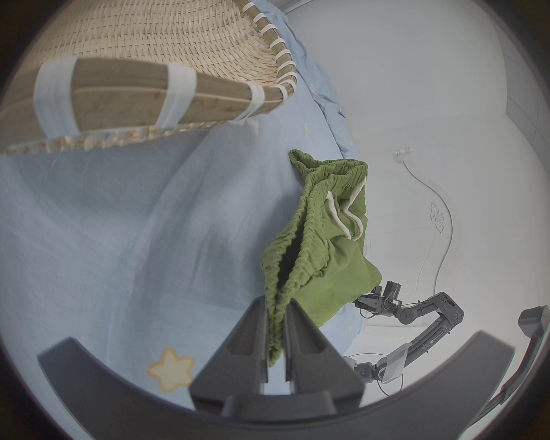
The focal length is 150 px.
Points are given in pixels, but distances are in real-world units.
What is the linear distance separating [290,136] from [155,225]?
24.9cm

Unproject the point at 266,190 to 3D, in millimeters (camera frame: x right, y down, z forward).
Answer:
(-9, -35, 171)

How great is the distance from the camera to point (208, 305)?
0.317ft

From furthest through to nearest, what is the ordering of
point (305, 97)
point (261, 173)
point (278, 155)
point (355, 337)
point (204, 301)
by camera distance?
point (355, 337) → point (305, 97) → point (278, 155) → point (261, 173) → point (204, 301)

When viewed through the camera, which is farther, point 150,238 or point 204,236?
point 204,236

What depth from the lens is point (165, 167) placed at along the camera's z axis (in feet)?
0.28

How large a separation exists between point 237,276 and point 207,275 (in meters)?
0.03

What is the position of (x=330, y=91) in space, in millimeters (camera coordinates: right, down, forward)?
(271, -625, 556)

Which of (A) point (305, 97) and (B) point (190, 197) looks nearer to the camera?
(B) point (190, 197)

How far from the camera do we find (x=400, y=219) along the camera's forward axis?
853 mm

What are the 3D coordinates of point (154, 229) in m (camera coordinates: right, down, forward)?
(-0.074, 0.005, 0.076)

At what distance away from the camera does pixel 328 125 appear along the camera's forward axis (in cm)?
58.5

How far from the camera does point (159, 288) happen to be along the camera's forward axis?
0.07 meters

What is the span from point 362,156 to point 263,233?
1664 millimetres

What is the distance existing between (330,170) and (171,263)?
176 mm

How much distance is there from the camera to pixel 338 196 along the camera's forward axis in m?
0.19

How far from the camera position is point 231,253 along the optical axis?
0.12 m

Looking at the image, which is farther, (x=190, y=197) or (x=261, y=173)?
(x=261, y=173)

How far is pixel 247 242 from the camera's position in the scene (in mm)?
137

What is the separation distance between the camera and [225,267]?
115 millimetres

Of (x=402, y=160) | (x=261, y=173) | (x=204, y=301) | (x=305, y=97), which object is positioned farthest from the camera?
(x=402, y=160)

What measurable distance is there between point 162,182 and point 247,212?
7.8cm

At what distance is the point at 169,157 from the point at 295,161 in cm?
18.4
